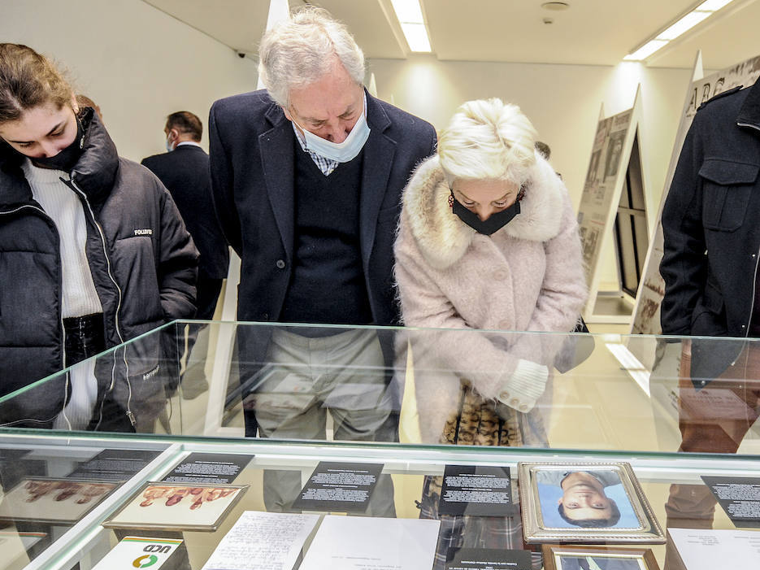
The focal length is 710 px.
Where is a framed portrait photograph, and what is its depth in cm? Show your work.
Pixel: (584, 505)
Endpoints: (521, 493), (655, 517)
Span in the image = sqrt((655 - 521)**2 + (517 - 493)**2) = 136 px
True span ~ 20.4 cm
Depth = focal length * true span / span in the image = 710 * 20.4 / 136 = 106.5 cm
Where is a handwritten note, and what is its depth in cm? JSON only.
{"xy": [258, 550], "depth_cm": 102.3}
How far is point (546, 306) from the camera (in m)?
1.571
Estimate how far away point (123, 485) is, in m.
1.149
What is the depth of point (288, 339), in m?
1.315
